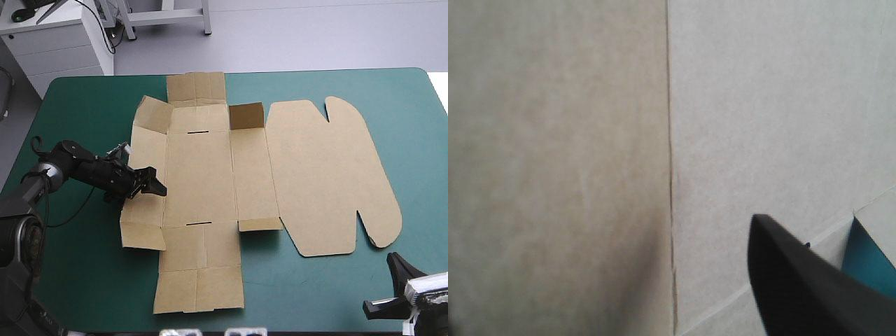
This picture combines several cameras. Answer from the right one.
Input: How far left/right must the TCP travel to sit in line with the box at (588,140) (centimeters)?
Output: 3 cm to the left
